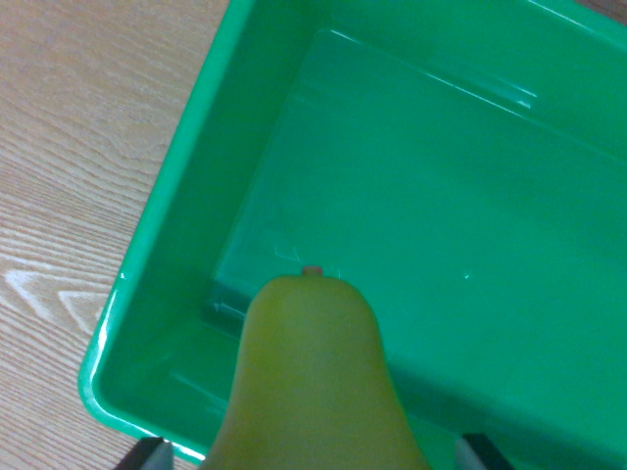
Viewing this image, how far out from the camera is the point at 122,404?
329 millimetres

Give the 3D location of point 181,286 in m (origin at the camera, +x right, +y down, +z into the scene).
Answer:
(-0.087, 0.029, 0.384)

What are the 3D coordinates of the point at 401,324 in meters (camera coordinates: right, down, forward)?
(0.062, 0.061, 0.440)

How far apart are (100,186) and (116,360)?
156 millimetres

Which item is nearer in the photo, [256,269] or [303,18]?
[303,18]

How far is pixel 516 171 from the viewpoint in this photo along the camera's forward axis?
1.397ft

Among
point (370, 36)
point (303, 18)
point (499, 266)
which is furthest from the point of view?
point (499, 266)

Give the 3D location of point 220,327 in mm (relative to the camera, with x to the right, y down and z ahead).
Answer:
(-71, 63, 441)

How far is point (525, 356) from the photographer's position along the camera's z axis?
17.39 inches

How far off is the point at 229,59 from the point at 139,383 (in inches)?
7.55

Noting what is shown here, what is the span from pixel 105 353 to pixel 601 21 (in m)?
0.300

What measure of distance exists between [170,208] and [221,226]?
0.101 m

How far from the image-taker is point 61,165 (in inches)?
17.05

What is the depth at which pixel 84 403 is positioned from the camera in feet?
1.052

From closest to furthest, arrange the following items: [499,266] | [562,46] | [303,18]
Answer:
[562,46], [303,18], [499,266]

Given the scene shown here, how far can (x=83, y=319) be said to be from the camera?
44.8cm

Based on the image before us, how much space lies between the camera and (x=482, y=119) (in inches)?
16.60

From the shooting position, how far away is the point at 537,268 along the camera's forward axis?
434 mm

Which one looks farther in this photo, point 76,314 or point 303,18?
point 76,314

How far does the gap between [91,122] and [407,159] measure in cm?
22.6

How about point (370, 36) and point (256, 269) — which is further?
point (256, 269)

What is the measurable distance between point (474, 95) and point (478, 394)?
0.711 feet

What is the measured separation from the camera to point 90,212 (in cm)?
43.7
